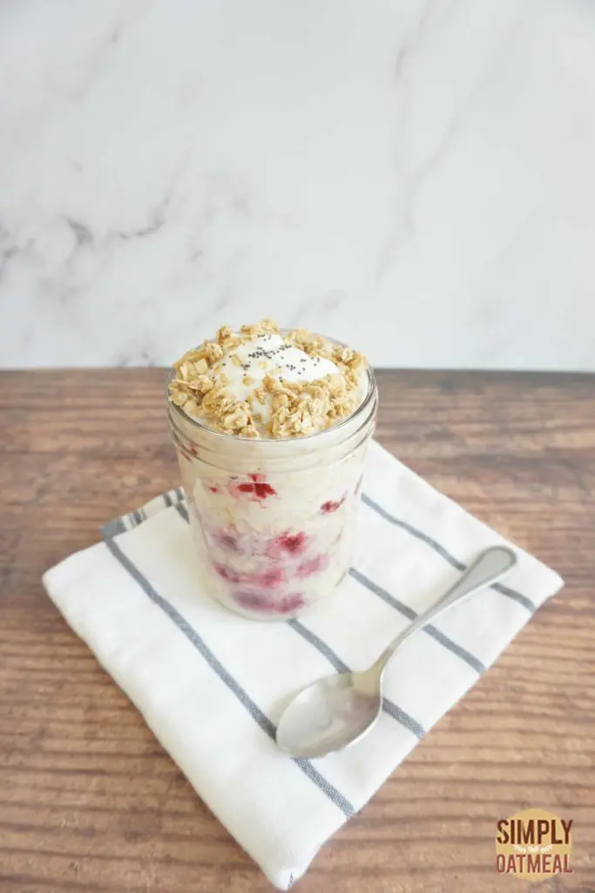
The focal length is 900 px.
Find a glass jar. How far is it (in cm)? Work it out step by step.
Location: (273, 509)
Opposite edges: (233, 609), (368, 370)
Size in pixels = √((368 − 233)² + (609 − 370)²) = 274 px
Actual size ≈ 12.2 cm
Depth = focal length × actual size / size in pixels = 900 × 12.2 / 274 = 40.1 cm
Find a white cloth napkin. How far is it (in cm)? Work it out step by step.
Location: (268, 661)
Opposite edges: (122, 685), (561, 582)
Size in pixels = √((561 − 122)² + (685 − 582)²) = 451 px
Actual size ≈ 21.1 cm
Depth = focal length × actual size / size in pixels = 900 × 21.1 / 451 = 42.1 cm
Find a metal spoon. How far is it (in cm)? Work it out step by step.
Location: (362, 691)
Opposite edges: (286, 753), (510, 549)
Size in pixels = √((510 − 286)² + (753 − 549)²) = 303 px
Actual size ≈ 13.3 cm
Depth = focal length × actual size / size in pixels = 900 × 13.3 / 303 = 39.5 cm
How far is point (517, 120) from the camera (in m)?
0.52
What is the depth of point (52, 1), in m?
0.48
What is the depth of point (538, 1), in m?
0.48
